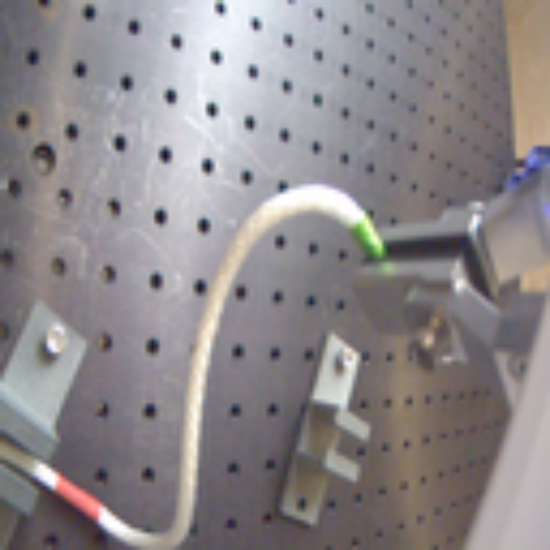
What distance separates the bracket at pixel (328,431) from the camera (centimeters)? About 26.4 cm.
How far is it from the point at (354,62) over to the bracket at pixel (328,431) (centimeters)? About 19.2 cm.
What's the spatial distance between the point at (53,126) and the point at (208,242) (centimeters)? About 9.3 cm.
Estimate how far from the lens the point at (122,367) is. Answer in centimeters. About 20.9 cm.
